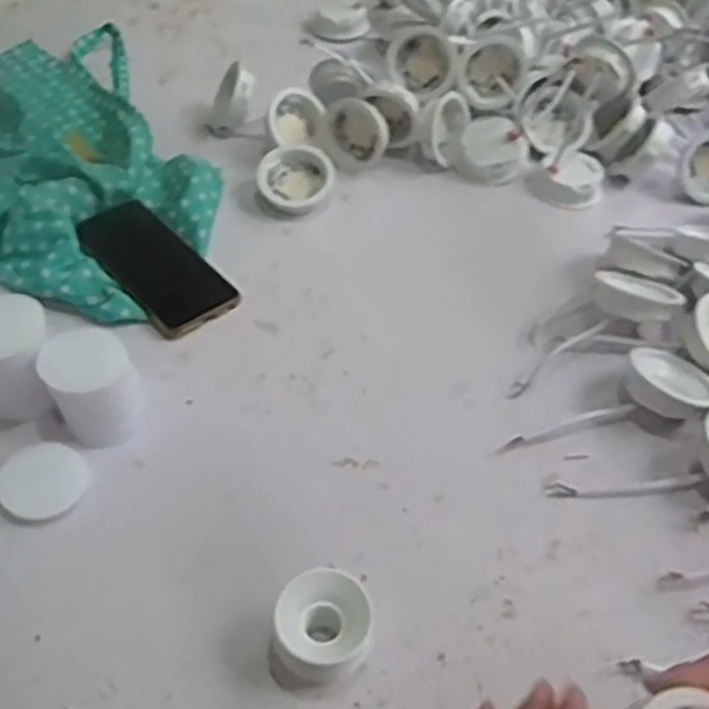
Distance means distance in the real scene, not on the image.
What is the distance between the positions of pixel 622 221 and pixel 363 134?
0.263m

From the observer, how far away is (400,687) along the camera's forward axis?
51.2 centimetres

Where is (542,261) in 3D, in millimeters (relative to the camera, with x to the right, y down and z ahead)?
(168, -83, 763)

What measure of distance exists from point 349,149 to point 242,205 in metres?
0.132

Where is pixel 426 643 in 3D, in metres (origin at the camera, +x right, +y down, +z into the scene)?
(0.045, 0.181, 0.532)

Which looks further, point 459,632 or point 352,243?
point 352,243

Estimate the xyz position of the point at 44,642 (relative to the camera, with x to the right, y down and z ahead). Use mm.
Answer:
(-191, 177, 514)

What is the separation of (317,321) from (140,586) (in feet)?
0.894

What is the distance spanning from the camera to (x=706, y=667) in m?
0.358

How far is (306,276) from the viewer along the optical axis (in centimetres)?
75.5

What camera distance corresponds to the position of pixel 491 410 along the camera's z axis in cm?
65.3

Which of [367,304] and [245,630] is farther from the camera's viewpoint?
[367,304]

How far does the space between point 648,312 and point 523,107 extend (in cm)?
29.5

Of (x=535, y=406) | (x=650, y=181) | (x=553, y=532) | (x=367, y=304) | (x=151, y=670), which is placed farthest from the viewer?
(x=650, y=181)

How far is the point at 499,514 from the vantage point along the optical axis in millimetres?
595

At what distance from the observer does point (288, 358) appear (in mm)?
688

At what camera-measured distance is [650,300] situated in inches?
26.35

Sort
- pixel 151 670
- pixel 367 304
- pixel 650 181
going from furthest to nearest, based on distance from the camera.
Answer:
1. pixel 650 181
2. pixel 367 304
3. pixel 151 670

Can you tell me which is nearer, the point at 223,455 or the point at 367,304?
the point at 223,455

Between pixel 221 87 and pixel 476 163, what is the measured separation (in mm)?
289

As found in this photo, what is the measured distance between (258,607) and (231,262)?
325mm

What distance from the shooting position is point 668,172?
0.872 metres

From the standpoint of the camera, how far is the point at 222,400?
654 mm
